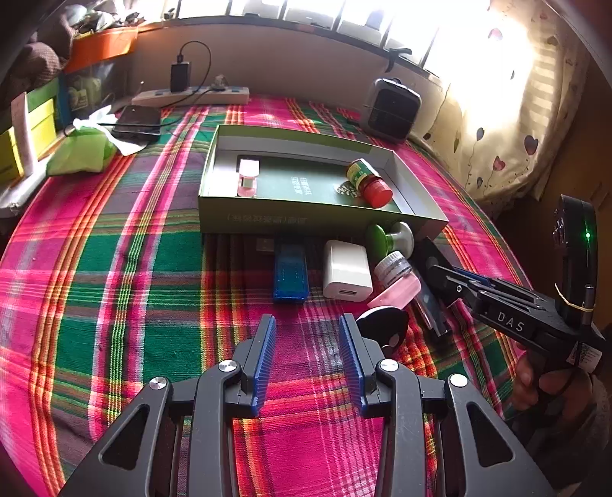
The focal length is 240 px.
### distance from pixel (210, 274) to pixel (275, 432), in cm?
About 10.9 centimeters apart.

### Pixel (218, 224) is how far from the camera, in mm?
I'd say 164 millimeters.

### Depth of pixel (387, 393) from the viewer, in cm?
6.7 centimeters.

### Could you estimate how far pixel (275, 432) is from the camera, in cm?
10.1 centimeters.

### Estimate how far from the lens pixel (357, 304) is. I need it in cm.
Somewhere near 16.7 centimeters.

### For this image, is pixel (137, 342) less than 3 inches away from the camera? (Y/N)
N

